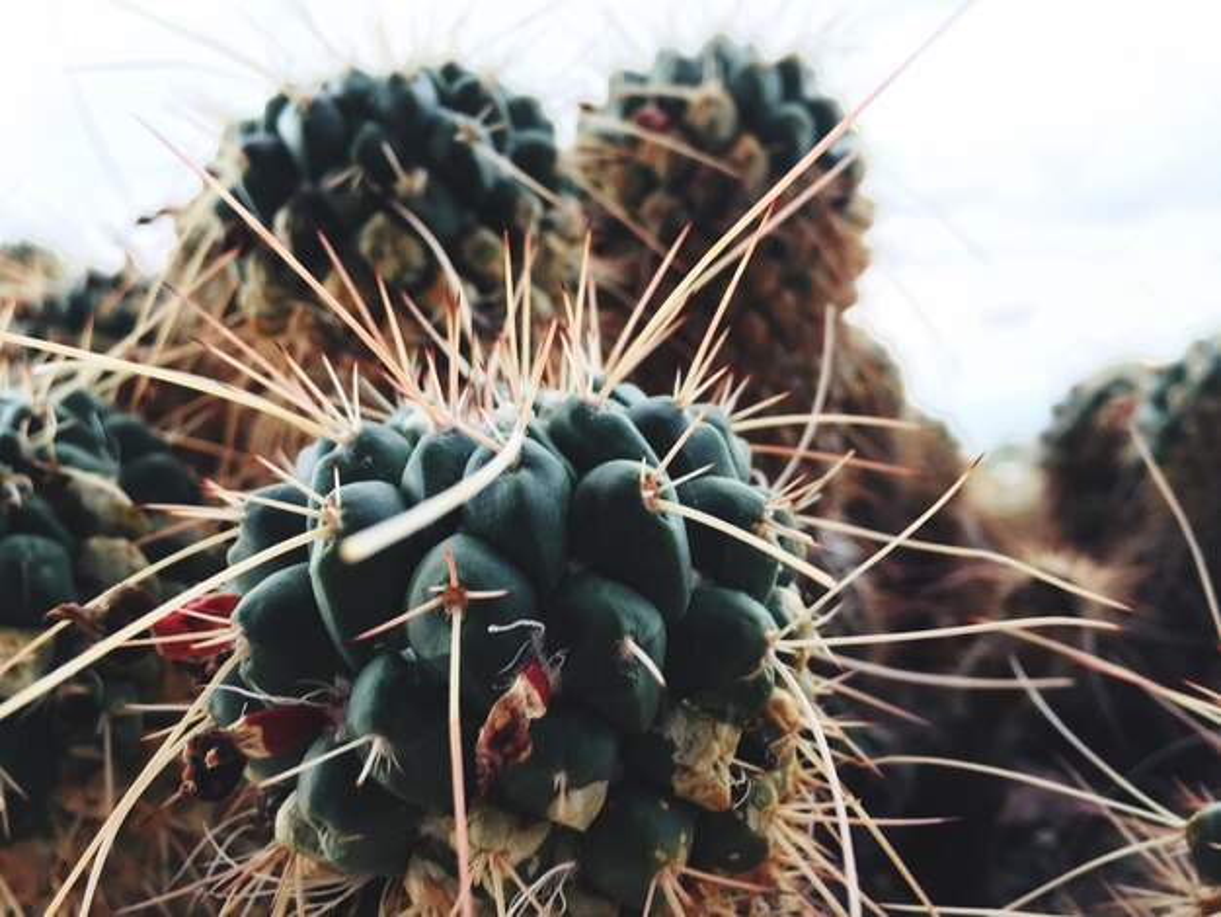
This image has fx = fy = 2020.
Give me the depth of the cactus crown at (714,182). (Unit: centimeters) 47.3 cm.
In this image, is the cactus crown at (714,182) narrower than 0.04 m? No.
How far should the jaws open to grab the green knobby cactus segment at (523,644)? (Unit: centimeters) 7.2 cm.
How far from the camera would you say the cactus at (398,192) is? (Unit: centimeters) 41.3 cm.
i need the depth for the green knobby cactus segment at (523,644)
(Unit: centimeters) 30.3 cm.
